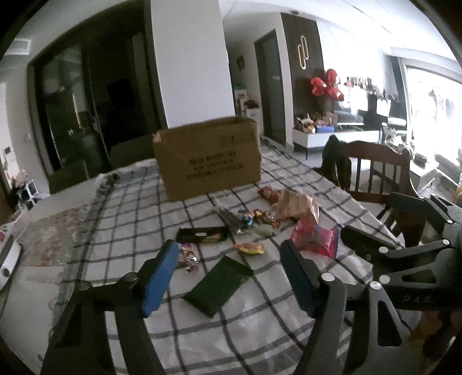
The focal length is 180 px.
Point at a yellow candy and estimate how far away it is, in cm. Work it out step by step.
Position in the image: (251, 248)
Edges: (236, 248), (265, 248)
Span in pixels = 265 - 236 = 29 px
Real span ≈ 4.2 cm
Depth = focal length * real span / span in pixels = 180 * 4.2 / 29 = 26.1 cm
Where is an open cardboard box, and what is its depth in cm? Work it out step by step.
Position in the image: (208, 159)
Edges: (158, 168), (260, 145)
Span in pixels = sqrt((260 - 158)^2 + (168 - 145)^2) = 105 px
Real span ≈ 22.8 cm
Depth = focal length * real span / span in pixels = 180 * 22.8 / 105 = 39.1 cm
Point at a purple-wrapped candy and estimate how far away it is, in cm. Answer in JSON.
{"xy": [189, 257], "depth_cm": 24.3}
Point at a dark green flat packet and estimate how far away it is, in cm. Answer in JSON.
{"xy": [219, 286], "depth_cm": 20.8}
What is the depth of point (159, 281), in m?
0.080
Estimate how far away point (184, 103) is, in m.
1.301
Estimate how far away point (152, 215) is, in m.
0.372
